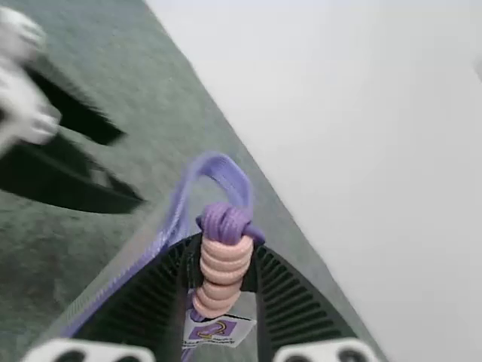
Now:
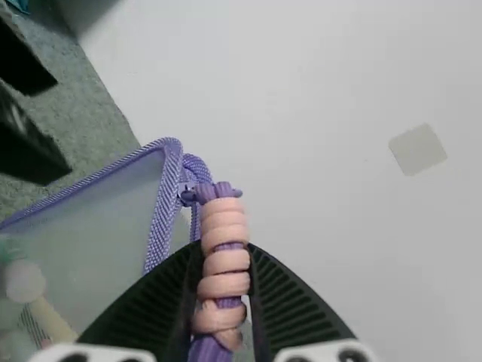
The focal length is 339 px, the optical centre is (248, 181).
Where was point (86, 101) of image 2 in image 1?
[155, 68]
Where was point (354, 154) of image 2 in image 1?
[431, 93]
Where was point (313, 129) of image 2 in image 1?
[382, 68]
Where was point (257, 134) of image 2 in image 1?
[320, 81]
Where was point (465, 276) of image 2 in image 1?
out of view
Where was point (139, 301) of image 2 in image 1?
on the gripper
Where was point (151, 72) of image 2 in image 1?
[211, 29]
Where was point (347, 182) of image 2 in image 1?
[423, 124]
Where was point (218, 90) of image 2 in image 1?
[276, 38]
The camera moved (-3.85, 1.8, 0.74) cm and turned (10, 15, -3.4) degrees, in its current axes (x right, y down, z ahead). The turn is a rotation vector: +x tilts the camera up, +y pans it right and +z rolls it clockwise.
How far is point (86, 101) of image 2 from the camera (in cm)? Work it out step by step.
Match in image 1: (155, 68)
Lens distortion: small
Without the rotation = (155, 68) rotated by (-10, -15, 3.4) degrees = (63, 114)
Shift in x = 63 - 86 = -23 px
Pixels from centre = 63 - 248 = -185 px
Depth = (focal length * move right - pixels from centre * move ahead) / shift = (339 * (-3.85) - (-185) * 0.74) / (-23) = (-1305.15 - (-136.9)) / (-23) = -1168.25 / (-23) = 50.8 cm
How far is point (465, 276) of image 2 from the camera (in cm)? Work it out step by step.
Match in image 1: out of view, so can't triangulate
Depth by eye: about 50.1 cm
